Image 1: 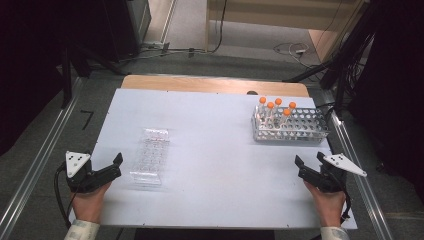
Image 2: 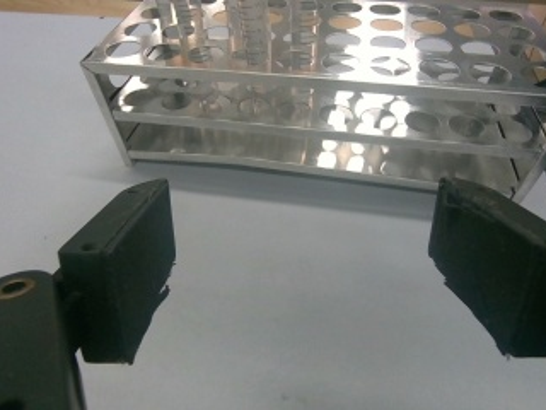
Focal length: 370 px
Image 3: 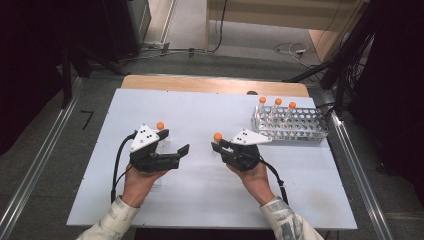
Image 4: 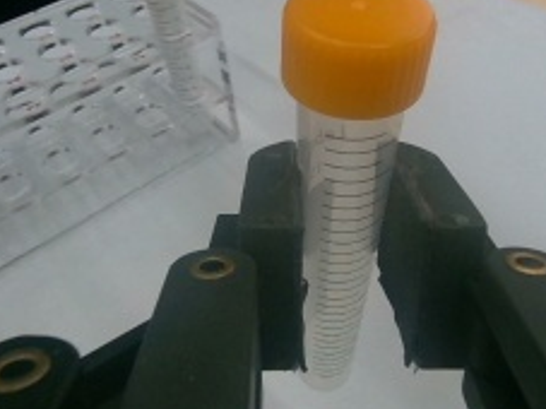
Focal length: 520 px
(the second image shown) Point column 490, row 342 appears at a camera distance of 0.164 meters.
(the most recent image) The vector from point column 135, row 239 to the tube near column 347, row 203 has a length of 0.190 meters.
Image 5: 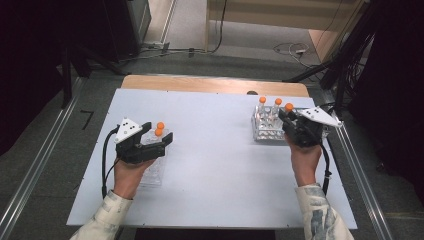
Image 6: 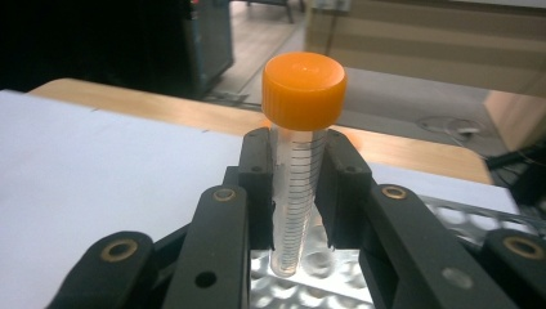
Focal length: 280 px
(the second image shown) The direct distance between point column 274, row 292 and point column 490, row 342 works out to 0.100 meters.
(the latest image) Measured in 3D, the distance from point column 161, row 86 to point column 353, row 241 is 1.633 meters.
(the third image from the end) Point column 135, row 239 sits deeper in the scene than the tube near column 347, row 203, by 0.174 meters.
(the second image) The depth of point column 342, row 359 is 0.159 meters.
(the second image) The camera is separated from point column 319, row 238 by 0.202 meters.
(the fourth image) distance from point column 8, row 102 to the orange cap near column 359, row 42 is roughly 0.205 meters
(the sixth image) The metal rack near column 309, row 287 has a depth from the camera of 0.174 meters.
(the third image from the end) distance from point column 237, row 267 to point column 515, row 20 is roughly 0.349 meters
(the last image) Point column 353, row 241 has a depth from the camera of 0.083 meters.
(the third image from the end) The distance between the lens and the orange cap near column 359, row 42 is 0.055 meters.
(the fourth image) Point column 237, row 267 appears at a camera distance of 0.072 meters.
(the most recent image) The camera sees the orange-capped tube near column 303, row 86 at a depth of 0.062 meters.
